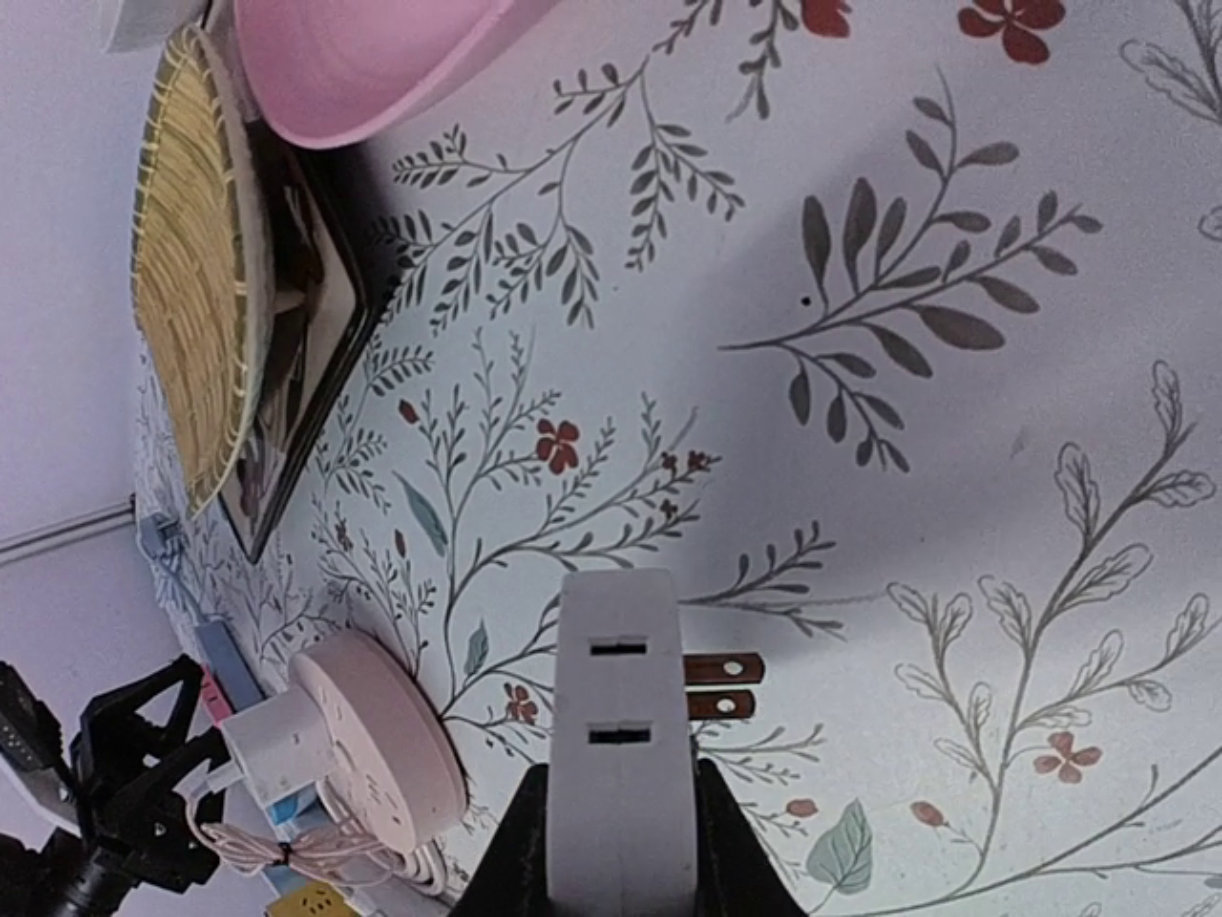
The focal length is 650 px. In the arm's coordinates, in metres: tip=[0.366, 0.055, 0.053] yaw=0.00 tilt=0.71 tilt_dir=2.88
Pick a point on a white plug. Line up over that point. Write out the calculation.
White plug: pixel (621, 736)
Going straight down, the gripper lands at: (766, 657)
Gap right in the picture ≈ 0.011 m (measured parallel to the ground, though from here the point appears left of the landing spot)
Gap up in the picture ≈ 0.025 m (measured parallel to the ground, though from here the point appears below the landing spot)
Picture right, in the arm's axes = (cos(yaw), sin(yaw)) = (cos(0.00), sin(0.00)) = (1.000, 0.000)
Picture up, in the arm's axes = (-sin(yaw), cos(yaw)) = (0.000, 1.000)
Move = gap right * picture right + gap up * picture up = 0.011 * (1.000, 0.000) + 0.025 * (0.000, 1.000) = (0.011, 0.025) m
Goal = tip + move = (0.366, 0.055) + (0.011, 0.025) = (0.377, 0.080) m
Distance to move = sqrt(0.011^2 + 0.025^2) = 0.027 m
Already lined up (within 0.02 m)? 0.027 >= 0.02, so no
